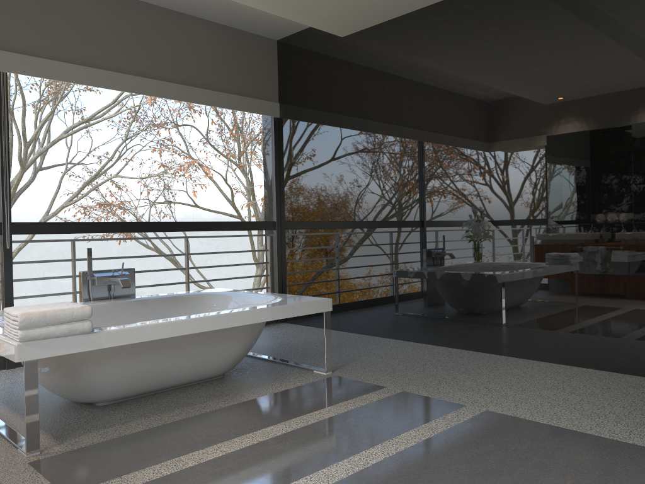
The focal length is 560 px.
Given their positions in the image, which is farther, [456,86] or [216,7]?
[216,7]

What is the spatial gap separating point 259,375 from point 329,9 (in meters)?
2.96

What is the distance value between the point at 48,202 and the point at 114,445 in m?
3.87

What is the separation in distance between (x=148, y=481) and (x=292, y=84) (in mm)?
4404

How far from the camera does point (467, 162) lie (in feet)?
14.3

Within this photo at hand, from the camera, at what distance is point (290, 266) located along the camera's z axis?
586 cm

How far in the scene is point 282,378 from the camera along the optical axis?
367 cm

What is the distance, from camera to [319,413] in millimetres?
2946

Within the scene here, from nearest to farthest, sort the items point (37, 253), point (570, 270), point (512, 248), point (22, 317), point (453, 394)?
1. point (22, 317)
2. point (453, 394)
3. point (570, 270)
4. point (512, 248)
5. point (37, 253)

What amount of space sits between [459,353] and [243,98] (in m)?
3.20

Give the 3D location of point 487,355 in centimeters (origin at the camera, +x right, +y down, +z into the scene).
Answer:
(124, 89, 420)

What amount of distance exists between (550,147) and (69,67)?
3.69m

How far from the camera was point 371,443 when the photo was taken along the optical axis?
2.51 meters

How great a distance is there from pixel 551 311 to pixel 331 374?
1596mm

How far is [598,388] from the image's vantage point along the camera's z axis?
3.27 m

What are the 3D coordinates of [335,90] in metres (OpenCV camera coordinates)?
(0.12, -1.39, 5.34)

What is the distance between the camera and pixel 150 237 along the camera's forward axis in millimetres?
7868

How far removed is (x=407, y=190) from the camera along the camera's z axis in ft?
15.6

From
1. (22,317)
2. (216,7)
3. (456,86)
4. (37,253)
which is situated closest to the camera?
(22,317)

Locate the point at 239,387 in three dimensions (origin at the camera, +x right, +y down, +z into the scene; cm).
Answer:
(-52, 94, 347)

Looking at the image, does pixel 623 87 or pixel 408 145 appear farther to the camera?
pixel 408 145

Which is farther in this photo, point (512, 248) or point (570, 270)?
point (512, 248)

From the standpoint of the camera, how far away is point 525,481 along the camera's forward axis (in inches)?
82.6
